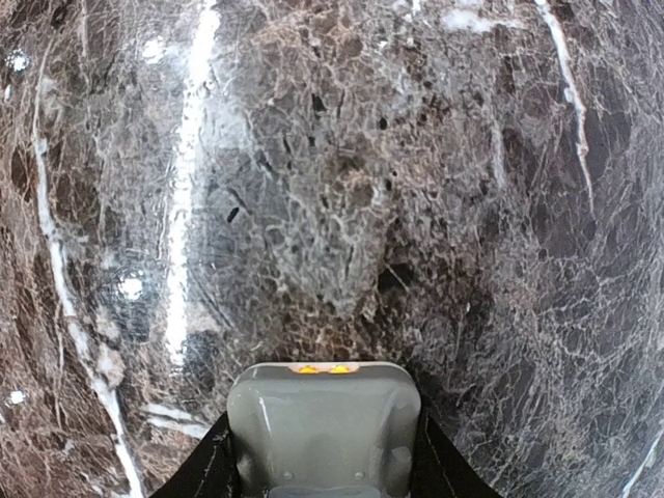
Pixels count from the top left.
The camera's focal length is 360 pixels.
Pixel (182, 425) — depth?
~97 millimetres.
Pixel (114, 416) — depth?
~97 millimetres.
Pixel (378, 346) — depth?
~93 millimetres.
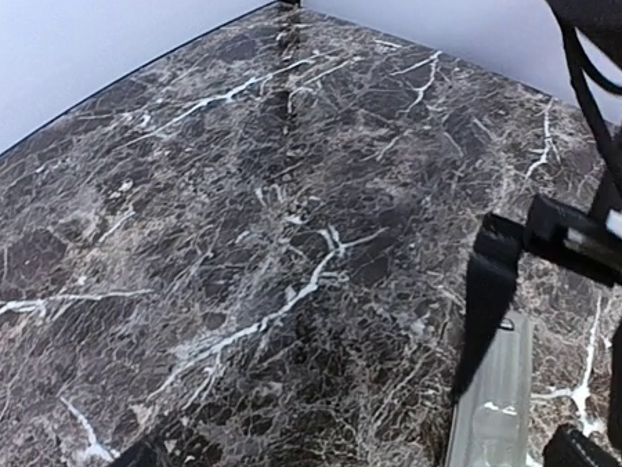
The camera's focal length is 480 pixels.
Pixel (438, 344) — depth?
~322 millimetres.
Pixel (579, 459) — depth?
~74 millimetres.
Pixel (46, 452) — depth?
~256 millimetres.
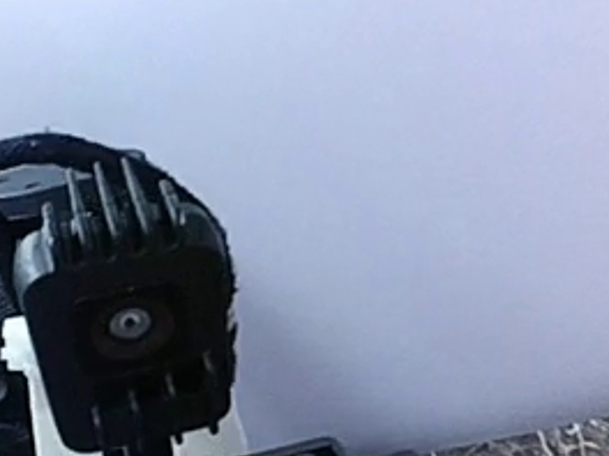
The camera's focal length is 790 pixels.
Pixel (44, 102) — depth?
~671 millimetres.
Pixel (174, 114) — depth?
~690 millimetres.
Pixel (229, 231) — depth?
~732 millimetres.
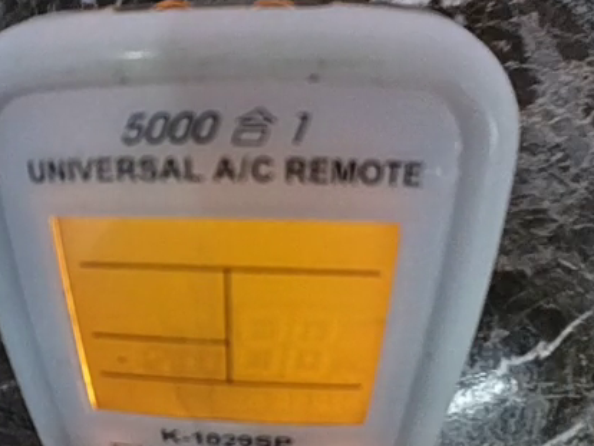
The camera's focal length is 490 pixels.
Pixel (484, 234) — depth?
~43 millimetres.
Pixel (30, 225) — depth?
~41 millimetres.
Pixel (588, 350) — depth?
~124 millimetres.
